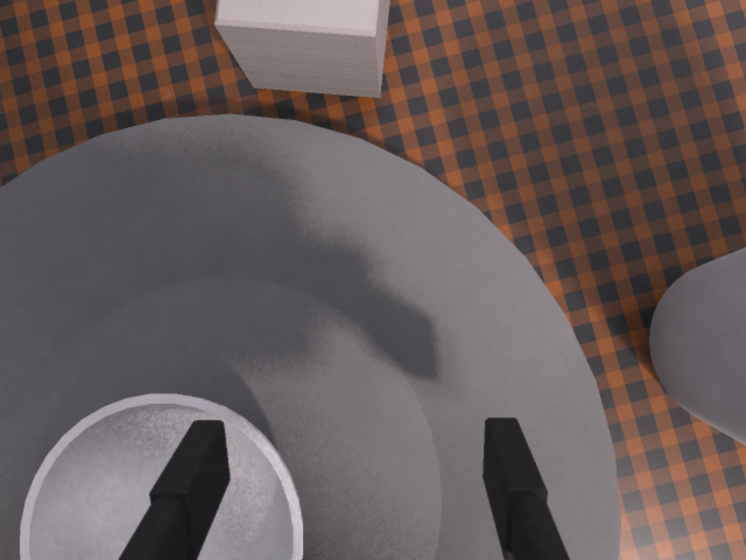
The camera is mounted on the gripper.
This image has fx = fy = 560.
- the bowl located at column 122, row 469 left or right of hand: left
- tool-frame up/down offset to the bowl located at column 122, row 469: 1.1 inches down
- forward fingertip travel left to the spot at column 301, row 79: 2.9 inches
